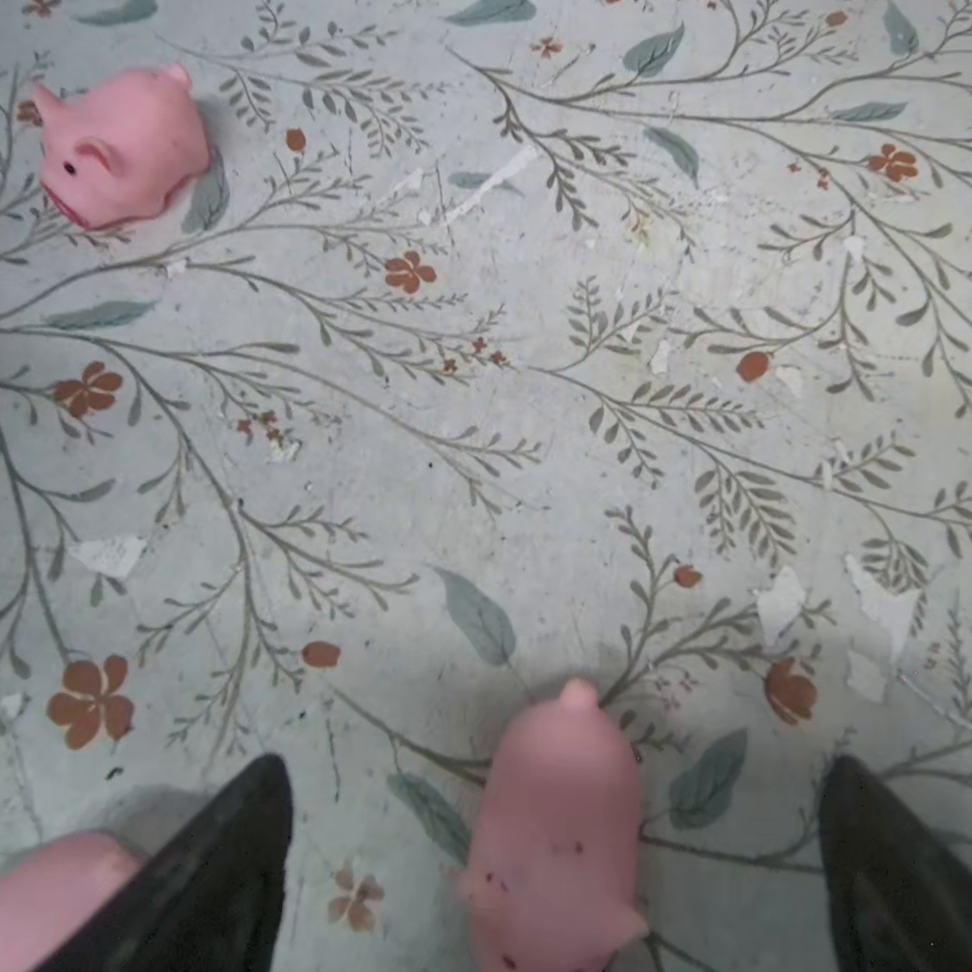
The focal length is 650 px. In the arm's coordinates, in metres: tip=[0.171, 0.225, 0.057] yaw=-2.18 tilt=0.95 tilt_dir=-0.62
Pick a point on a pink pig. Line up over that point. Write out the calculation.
Pink pig: at (549, 879)
Spot straight below the gripper: (548, 788)
Offset right in the image: about 0.001 m
Offset up in the image: about -0.013 m
Image right, in the arm's axes = (cos(yaw), sin(yaw)) = (cos(-2.18), sin(-2.18)) = (-0.572, -0.820)
Image up, in the arm's axes = (-sin(yaw), cos(yaw)) = (0.820, -0.572)
Move = offset right * image right + offset up * image up = 0.001 * (-0.572, -0.820) + (-0.013) * (0.820, -0.572) = (-0.011, 0.007) m
Target = tip + move = (0.171, 0.225) + (-0.011, 0.007) = (0.160, 0.232) m
Distance to move = sqrt((-0.011)^2 + 0.007^2) = 0.013 m
Lined up before the move (within 0.02 m)? 0.013 < 0.02, so yes
